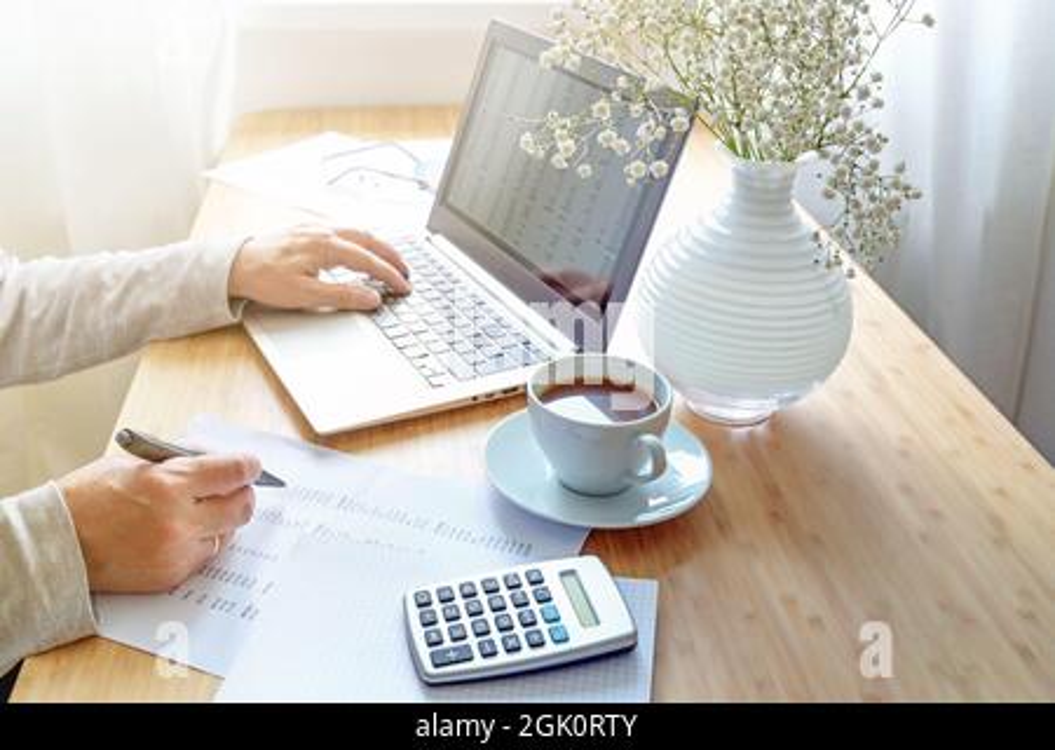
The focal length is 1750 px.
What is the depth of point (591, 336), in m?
1.232
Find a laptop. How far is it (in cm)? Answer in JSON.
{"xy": [481, 261], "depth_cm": 136.5}
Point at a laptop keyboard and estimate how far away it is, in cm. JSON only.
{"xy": [451, 324], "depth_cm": 128.4}
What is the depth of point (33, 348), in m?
1.279
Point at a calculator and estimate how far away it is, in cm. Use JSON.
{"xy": [516, 619], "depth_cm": 98.7}
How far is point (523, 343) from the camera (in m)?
1.255
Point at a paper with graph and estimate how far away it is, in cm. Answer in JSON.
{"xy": [317, 516], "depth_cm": 108.5}
